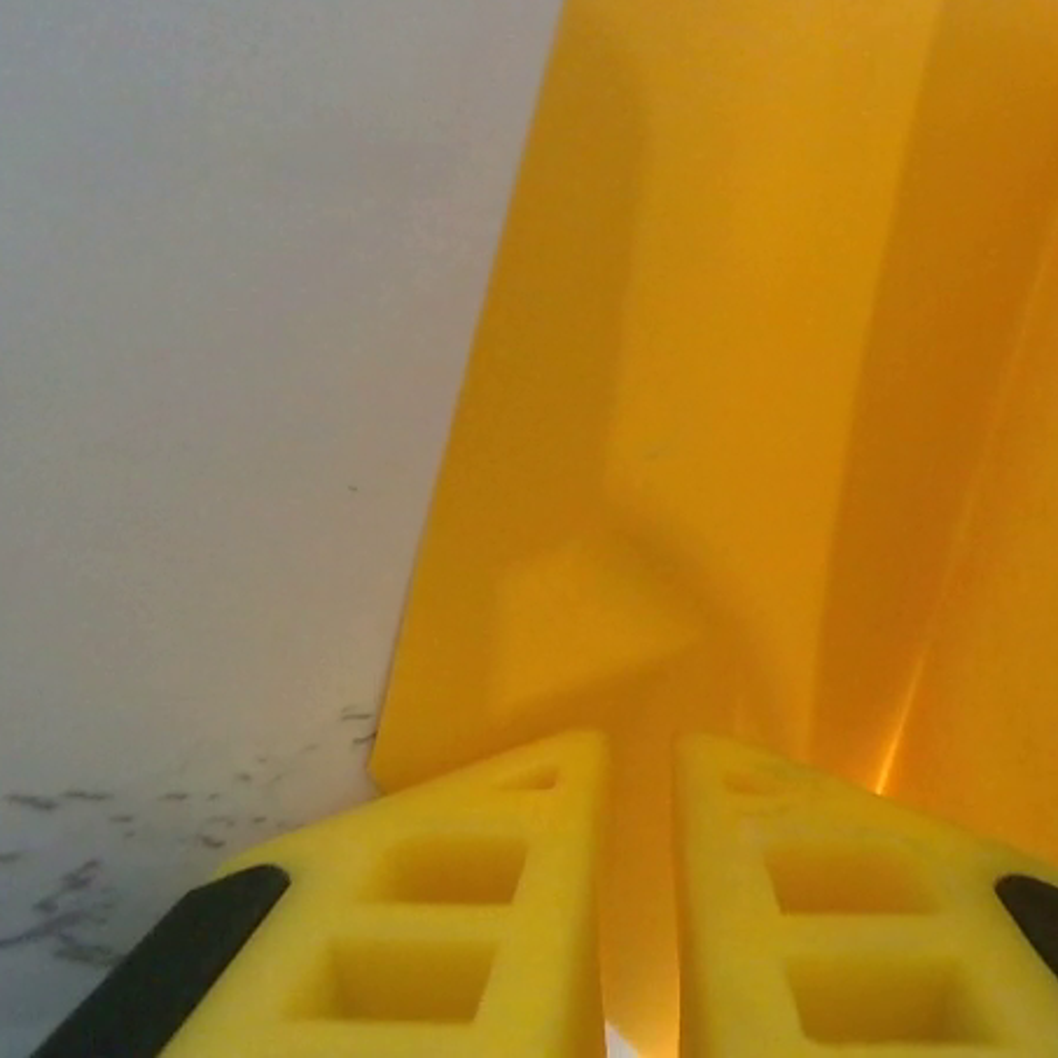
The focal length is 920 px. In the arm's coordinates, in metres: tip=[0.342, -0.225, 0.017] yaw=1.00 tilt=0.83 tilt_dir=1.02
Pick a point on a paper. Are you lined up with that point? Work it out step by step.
Paper: at (825, 358)
Going straight down, the gripper lands at: (629, 768)
Offset right in the image ~ 0.030 m
Offset up in the image ~ 0.038 m
Image right, in the arm's axes = (cos(yaw), sin(yaw)) = (cos(1.00), sin(1.00)) = (0.540, 0.841)
Image up, in the arm's axes = (-sin(yaw), cos(yaw)) = (-0.841, 0.540)
Move = offset right * image right + offset up * image up = 0.030 * (0.540, 0.841) + 0.038 * (-0.841, 0.540) = (-0.016, 0.046) m
Target = tip + move = (0.342, -0.225) + (-0.016, 0.046) = (0.326, -0.179) m
Distance to move = sqrt((-0.016)**2 + 0.046**2) = 0.049 m
Lined up (within 0.02 m)? 0.049 >= 0.02, so no
